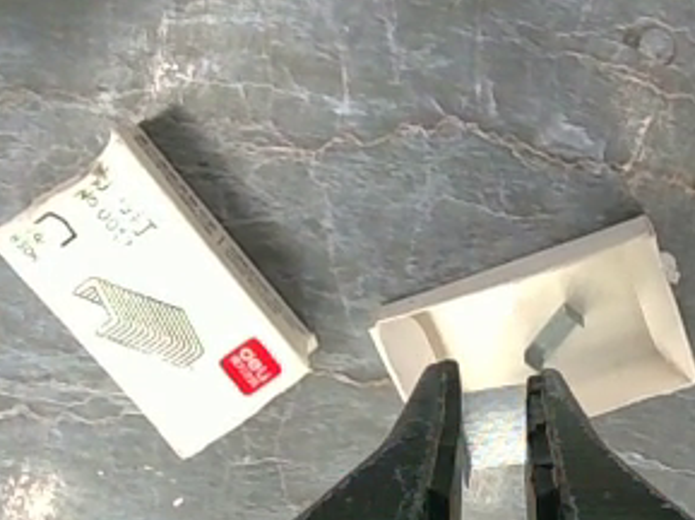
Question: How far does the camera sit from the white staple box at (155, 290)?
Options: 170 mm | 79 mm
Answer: 170 mm

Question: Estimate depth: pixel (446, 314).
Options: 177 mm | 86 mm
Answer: 177 mm

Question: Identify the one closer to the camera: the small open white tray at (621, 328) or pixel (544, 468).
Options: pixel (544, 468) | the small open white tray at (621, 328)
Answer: pixel (544, 468)

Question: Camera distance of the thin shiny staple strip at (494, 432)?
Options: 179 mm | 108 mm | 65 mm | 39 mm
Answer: 179 mm

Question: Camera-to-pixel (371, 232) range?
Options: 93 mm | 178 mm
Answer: 178 mm

